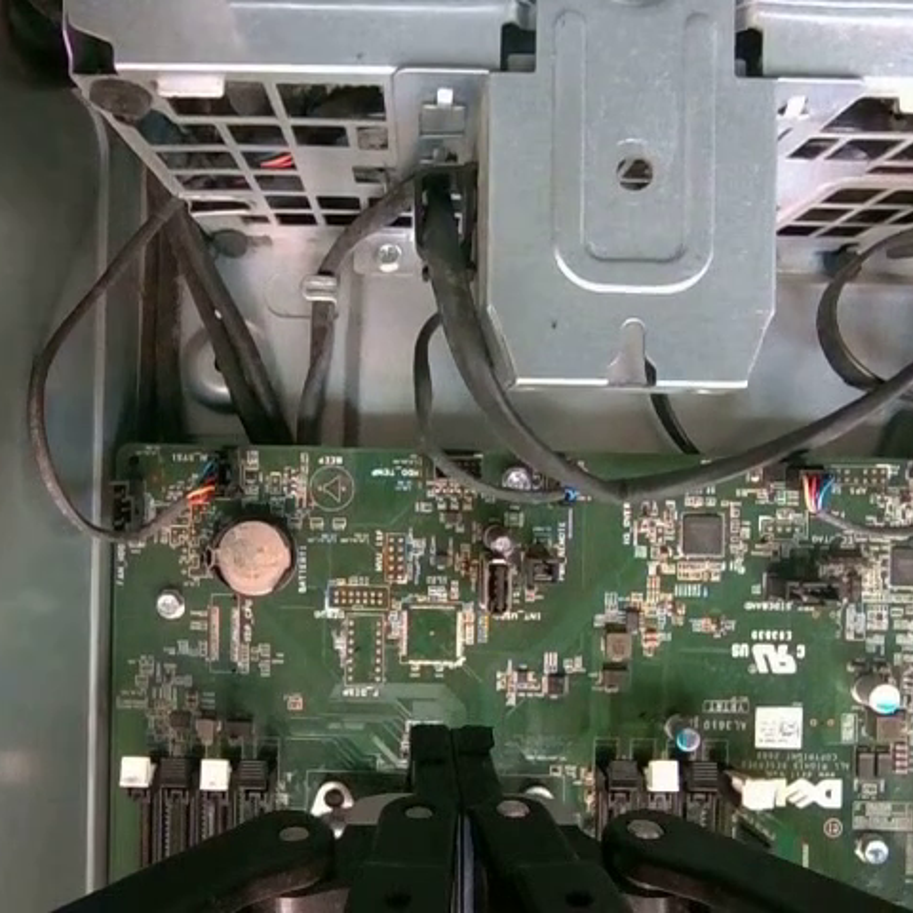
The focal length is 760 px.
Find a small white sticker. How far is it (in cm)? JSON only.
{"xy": [778, 723], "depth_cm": 20.7}
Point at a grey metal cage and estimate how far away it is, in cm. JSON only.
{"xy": [632, 191], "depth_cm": 12.5}
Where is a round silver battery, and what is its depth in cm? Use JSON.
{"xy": [255, 552], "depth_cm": 20.2}
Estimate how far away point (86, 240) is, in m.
0.192
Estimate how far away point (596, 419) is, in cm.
21.9
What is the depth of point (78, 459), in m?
0.191
